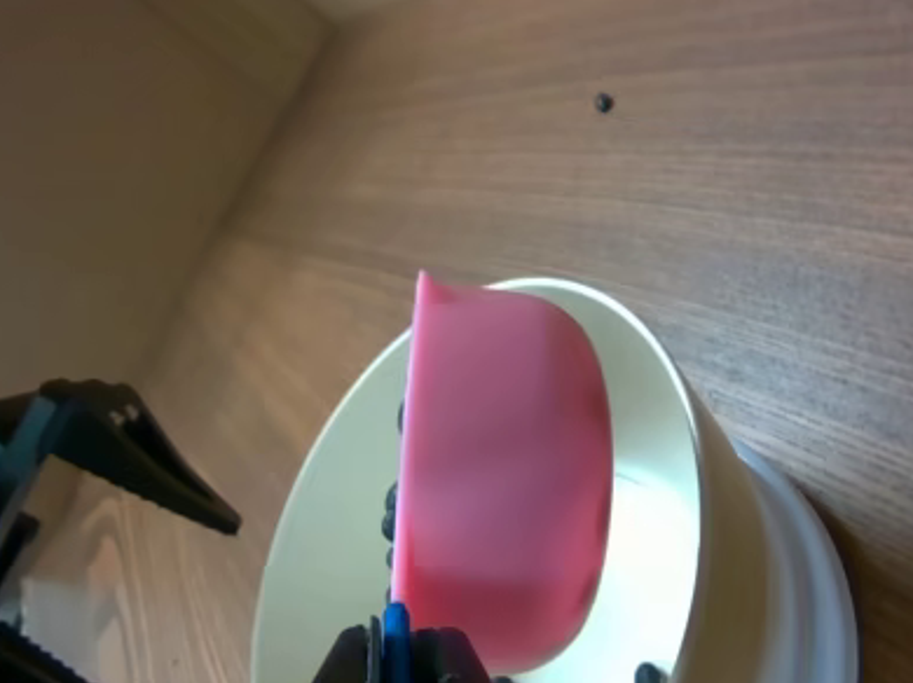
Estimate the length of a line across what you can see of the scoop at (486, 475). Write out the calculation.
Real size ≈ 3.6 cm
Endpoints: (401, 469), (609, 485)
Size in pixels = √((609 − 401)² + (485 − 469)²) = 209 px
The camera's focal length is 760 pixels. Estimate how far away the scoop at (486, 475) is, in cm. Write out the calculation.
Depth = focal length × real size ÷ size in pixels = 760 × 3.6 ÷ 209 = 13.1 cm
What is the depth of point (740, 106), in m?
0.33
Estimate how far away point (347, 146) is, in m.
0.68
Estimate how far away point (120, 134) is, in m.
0.82
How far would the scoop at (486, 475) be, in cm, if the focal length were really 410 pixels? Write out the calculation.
Depth = focal length × real size ÷ size in pixels = 410 × 3.6 ÷ 209 = 7.1 cm
